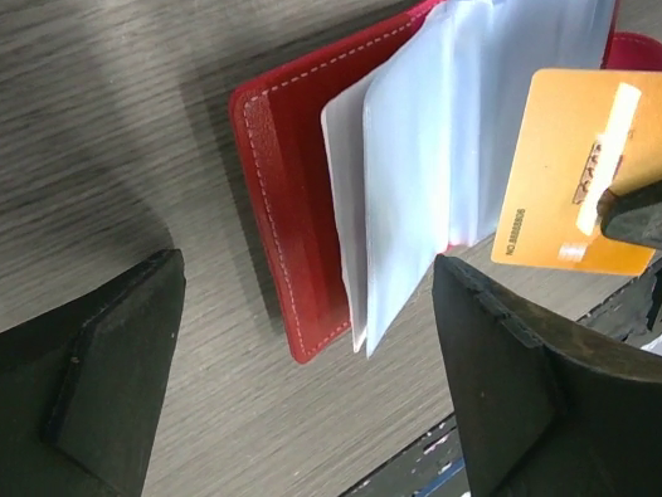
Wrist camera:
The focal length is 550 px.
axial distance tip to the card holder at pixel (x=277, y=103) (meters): 0.024
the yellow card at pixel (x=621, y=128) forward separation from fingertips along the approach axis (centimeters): 3.4
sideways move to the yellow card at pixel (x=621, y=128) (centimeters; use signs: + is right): 9.2
